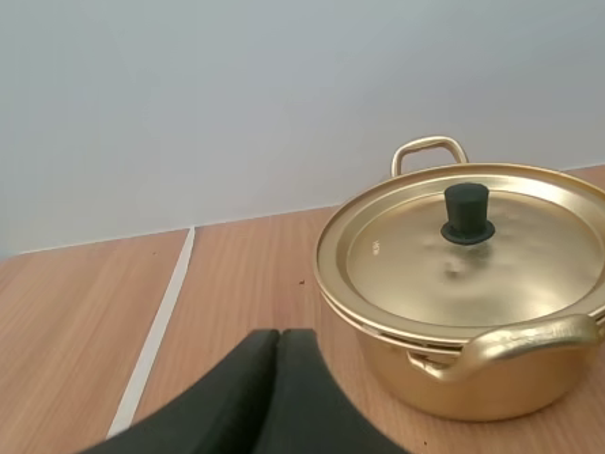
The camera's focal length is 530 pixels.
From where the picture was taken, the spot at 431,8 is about 416 millimetres away.
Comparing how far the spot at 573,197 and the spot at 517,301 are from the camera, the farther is the spot at 573,197.
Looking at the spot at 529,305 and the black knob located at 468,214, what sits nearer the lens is the spot at 529,305.
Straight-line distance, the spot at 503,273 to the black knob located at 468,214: 36 millimetres.
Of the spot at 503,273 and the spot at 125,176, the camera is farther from the spot at 125,176.
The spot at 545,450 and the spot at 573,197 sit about 142 millimetres from each other.
